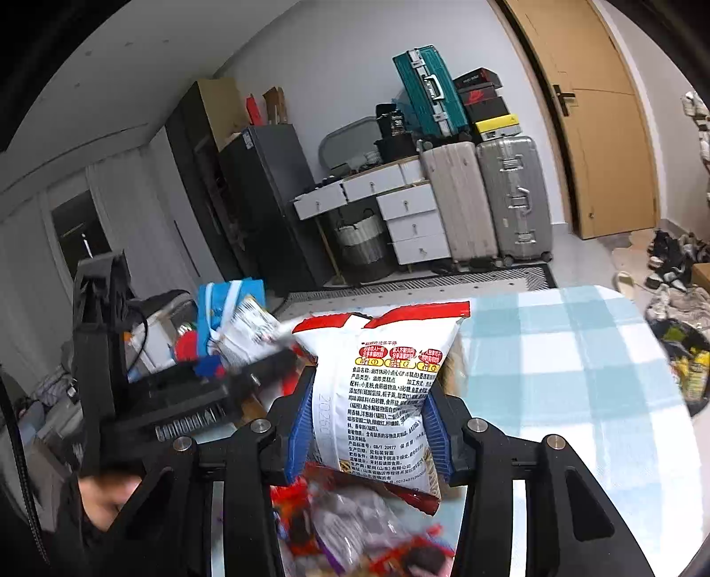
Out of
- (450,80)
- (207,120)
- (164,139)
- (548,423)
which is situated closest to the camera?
(548,423)

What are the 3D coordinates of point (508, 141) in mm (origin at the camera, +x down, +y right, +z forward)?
(-895, 765, 1131)

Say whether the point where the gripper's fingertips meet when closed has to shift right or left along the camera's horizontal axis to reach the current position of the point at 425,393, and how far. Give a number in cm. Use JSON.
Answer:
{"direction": "right", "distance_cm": 2.2}

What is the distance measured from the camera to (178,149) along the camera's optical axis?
84.54 inches

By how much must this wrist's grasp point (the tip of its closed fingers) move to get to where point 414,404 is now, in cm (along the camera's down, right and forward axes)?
(0.3, 1.8, -2.4)

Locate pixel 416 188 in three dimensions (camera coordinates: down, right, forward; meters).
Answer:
(-0.716, 0.299, 1.525)

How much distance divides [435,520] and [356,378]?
0.536ft

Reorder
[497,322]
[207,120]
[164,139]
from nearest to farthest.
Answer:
[497,322] < [207,120] < [164,139]

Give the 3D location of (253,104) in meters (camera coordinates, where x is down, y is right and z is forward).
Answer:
(-1.867, -1.053, 1.832)

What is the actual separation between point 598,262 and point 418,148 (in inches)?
51.11

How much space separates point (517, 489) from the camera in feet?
0.526

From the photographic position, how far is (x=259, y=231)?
86.40 inches

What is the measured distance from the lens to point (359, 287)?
2.010 metres

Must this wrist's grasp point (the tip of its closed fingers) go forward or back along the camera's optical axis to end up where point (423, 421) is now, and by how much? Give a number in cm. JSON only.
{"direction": "back", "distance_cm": 2.4}

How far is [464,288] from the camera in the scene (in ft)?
4.808

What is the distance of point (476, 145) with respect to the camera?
131.4 centimetres

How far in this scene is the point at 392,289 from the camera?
71.03 inches

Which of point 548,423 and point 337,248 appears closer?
point 548,423

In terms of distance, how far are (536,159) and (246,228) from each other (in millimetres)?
2322

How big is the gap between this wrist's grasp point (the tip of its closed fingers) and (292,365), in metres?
0.065

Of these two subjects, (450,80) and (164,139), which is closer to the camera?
(450,80)

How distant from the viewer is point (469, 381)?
293mm

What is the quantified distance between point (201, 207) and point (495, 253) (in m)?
2.851

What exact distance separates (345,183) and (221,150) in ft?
4.365

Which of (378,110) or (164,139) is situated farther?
(164,139)

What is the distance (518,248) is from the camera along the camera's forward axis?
1414mm

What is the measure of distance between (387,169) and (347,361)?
1.680 meters
